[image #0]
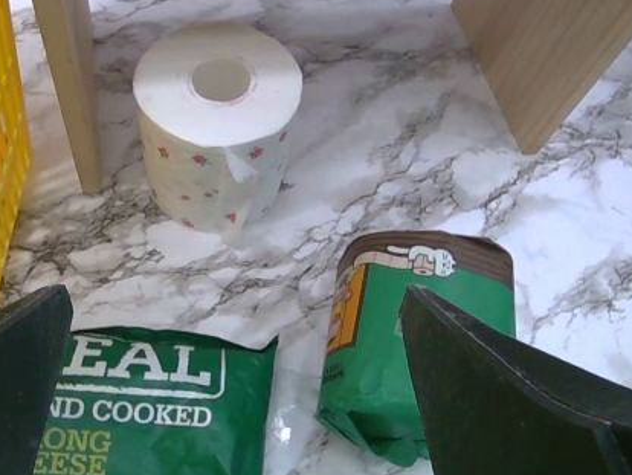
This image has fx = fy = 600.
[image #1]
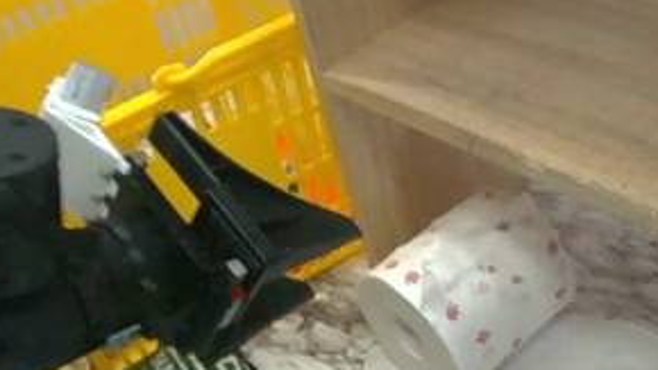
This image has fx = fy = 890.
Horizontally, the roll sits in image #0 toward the left.
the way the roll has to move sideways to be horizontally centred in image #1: left.
